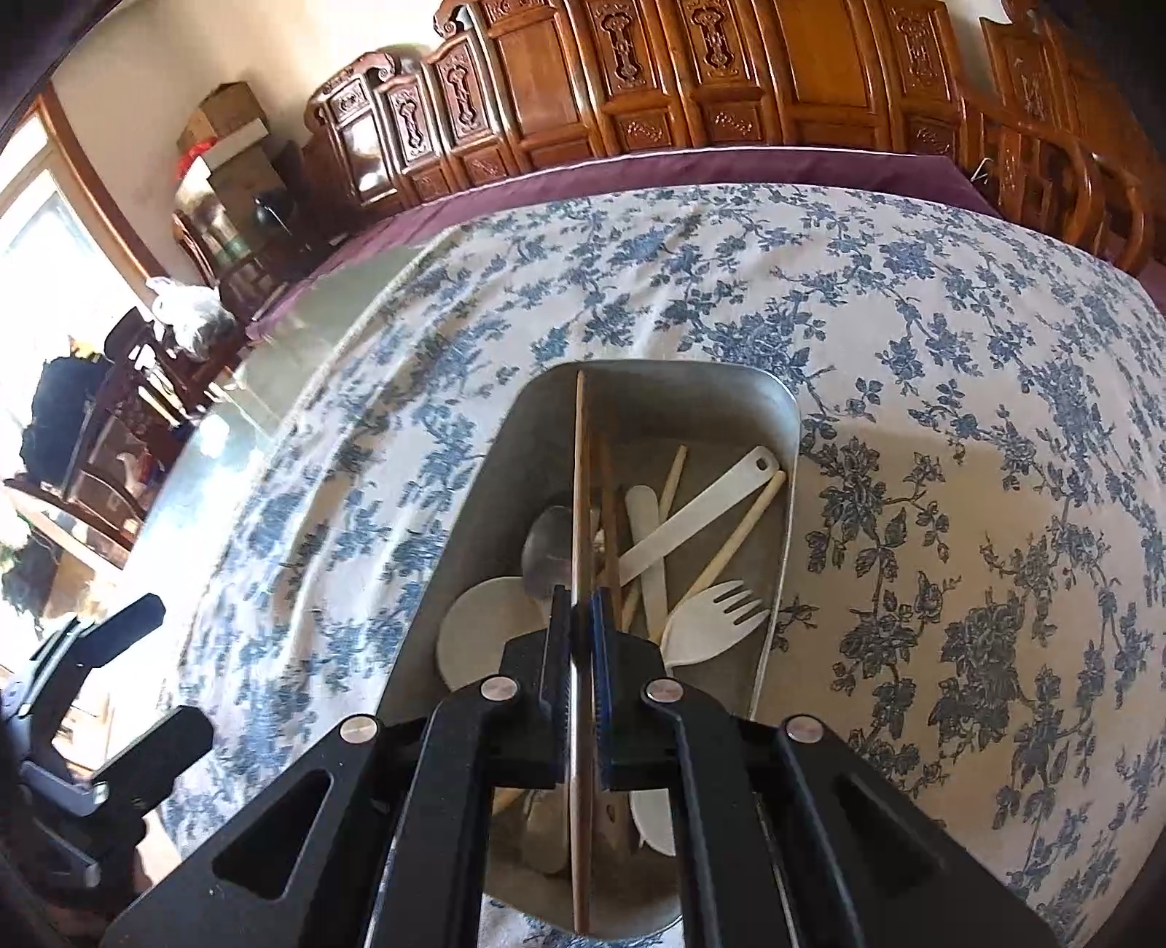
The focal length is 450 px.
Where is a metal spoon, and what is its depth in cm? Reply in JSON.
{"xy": [551, 548], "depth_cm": 17.7}
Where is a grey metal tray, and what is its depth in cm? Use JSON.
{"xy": [729, 383], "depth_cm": 17.6}
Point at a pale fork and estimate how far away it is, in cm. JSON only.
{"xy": [718, 617], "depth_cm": 15.7}
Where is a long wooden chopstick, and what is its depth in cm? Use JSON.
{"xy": [581, 475], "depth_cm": 15.6}
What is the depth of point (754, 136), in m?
0.733
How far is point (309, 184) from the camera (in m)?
1.248
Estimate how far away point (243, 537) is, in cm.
31.6
